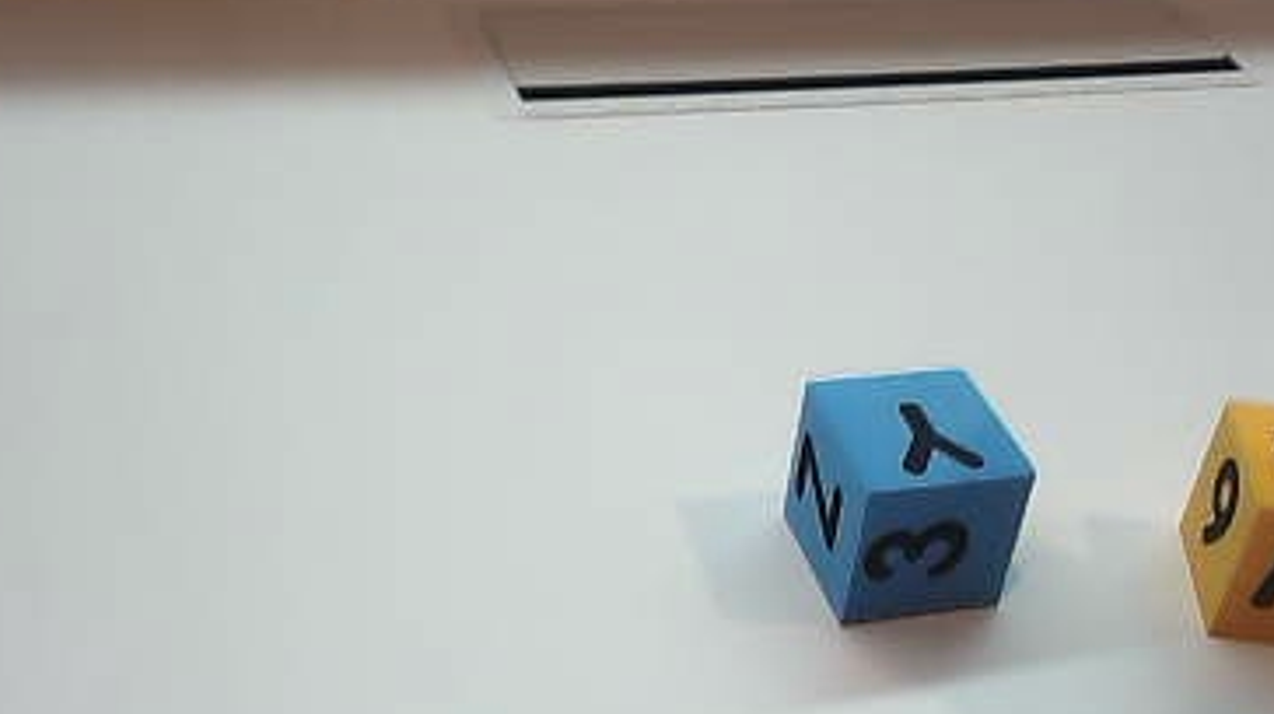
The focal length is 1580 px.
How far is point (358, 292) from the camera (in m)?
0.551
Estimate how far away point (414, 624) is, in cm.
42.5
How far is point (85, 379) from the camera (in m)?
0.494
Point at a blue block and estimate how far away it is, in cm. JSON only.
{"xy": [911, 481], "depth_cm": 42.1}
